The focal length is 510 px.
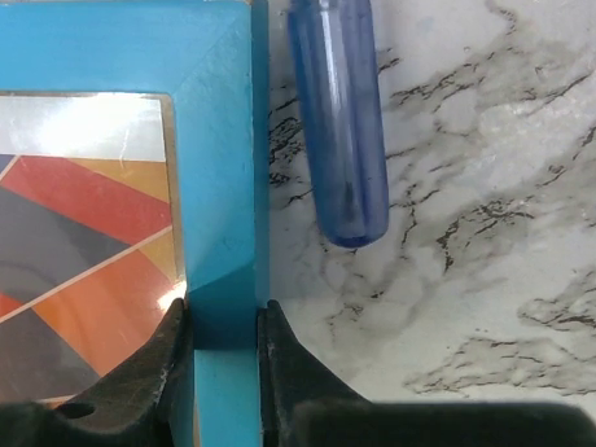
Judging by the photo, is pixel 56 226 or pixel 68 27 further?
pixel 56 226

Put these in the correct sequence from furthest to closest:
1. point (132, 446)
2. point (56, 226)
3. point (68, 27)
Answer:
point (56, 226) > point (68, 27) > point (132, 446)

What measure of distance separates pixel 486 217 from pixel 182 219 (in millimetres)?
80

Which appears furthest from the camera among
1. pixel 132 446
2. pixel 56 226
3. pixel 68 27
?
pixel 56 226

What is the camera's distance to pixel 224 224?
0.416 feet

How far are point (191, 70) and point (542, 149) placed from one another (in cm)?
8.7

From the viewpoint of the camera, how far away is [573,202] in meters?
0.133

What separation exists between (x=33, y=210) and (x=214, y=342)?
2.59 inches

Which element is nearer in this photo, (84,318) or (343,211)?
(343,211)

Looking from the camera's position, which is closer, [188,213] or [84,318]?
[188,213]

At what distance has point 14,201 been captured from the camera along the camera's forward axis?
0.469ft

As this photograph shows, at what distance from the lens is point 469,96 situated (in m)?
0.127

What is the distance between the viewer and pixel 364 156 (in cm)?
12.2

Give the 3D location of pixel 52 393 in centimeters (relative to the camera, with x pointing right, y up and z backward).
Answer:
(-8.8, -6.1, -17.2)

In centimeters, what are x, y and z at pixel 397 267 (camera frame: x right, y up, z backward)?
(2.8, -1.3, -14.7)

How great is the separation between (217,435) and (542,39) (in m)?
0.139

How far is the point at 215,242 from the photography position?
12.9cm

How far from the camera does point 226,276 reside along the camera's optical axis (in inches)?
5.21

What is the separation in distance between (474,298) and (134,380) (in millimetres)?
101

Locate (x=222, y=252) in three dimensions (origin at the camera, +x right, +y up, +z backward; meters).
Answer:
(-0.020, -0.007, -0.130)

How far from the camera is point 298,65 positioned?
12.0cm

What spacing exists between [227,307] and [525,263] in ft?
0.267

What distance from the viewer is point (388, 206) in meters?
0.137
